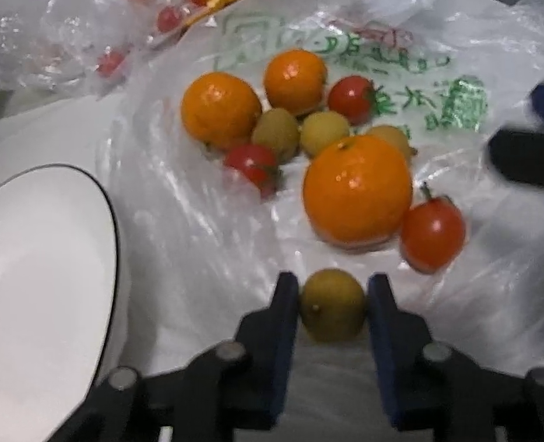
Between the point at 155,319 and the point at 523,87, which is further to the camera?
the point at 523,87

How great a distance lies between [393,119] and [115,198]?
157 mm

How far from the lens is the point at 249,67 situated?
20.3 centimetres

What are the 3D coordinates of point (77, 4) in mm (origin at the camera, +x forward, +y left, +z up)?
(243, 186, 185)

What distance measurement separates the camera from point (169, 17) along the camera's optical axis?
0.969 ft

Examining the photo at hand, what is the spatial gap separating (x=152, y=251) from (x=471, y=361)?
0.440 feet

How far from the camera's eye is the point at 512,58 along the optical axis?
18.7 cm

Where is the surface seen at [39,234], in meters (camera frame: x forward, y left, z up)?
(0.179, 0.139, -0.010)

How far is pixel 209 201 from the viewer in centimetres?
14.2

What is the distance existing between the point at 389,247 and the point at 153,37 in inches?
11.43

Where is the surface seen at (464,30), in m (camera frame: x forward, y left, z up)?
(0.205, -0.137, 0.139)

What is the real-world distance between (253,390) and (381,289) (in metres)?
0.054

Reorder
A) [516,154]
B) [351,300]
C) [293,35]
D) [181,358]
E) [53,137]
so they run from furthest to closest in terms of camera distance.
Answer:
[53,137], [293,35], [181,358], [351,300], [516,154]

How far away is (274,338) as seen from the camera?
8.9cm

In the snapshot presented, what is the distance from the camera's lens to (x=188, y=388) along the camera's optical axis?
69 mm

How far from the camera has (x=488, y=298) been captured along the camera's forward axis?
11.7 centimetres

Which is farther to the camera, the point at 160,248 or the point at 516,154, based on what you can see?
the point at 160,248

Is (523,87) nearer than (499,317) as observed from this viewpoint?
No

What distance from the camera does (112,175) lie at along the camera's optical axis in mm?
166

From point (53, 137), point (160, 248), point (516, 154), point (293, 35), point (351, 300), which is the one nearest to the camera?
point (516, 154)

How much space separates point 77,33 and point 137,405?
1.038ft

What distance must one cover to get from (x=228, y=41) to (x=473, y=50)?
0.559 feet

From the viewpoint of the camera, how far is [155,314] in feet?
0.476
